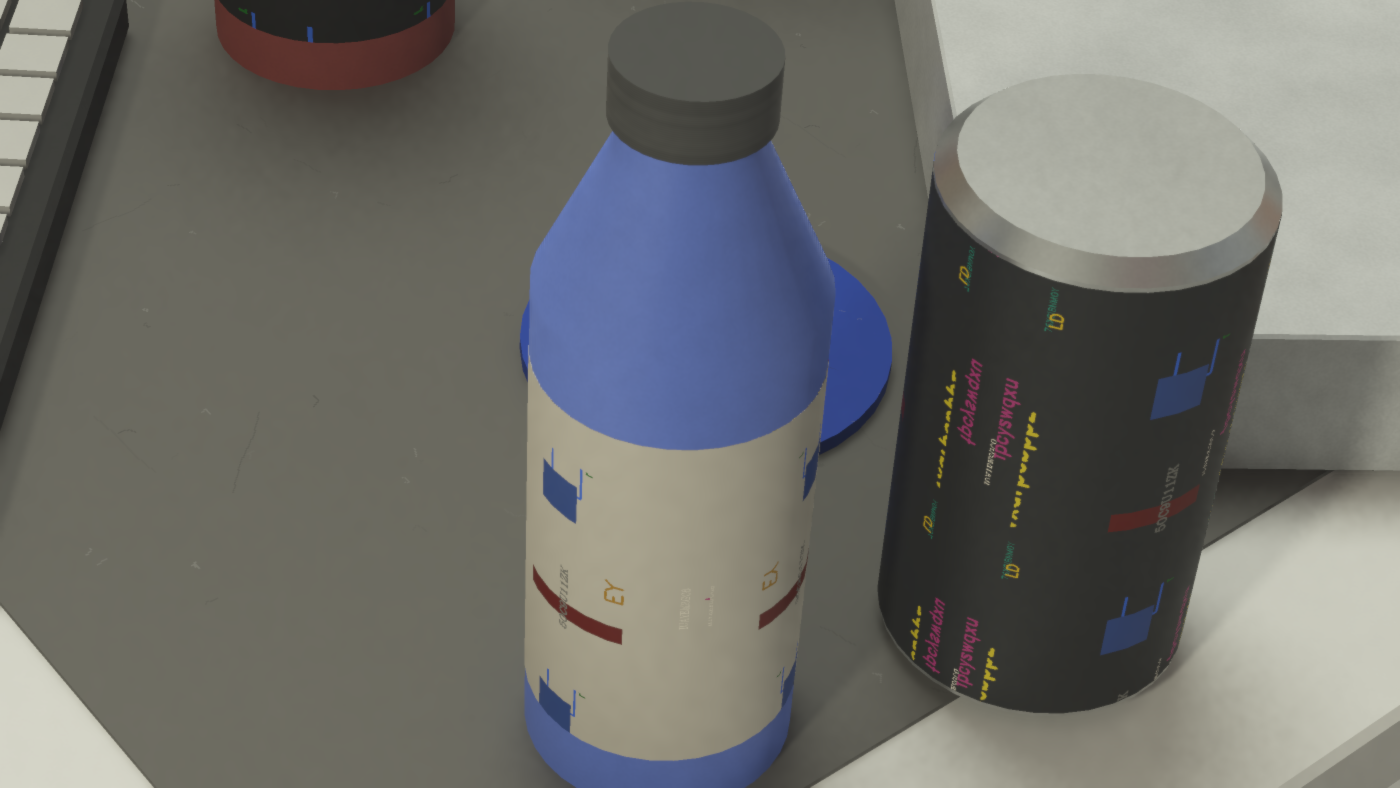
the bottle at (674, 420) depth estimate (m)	0.48
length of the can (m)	0.13
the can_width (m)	0.06
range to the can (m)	0.51
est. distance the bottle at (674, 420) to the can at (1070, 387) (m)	0.08
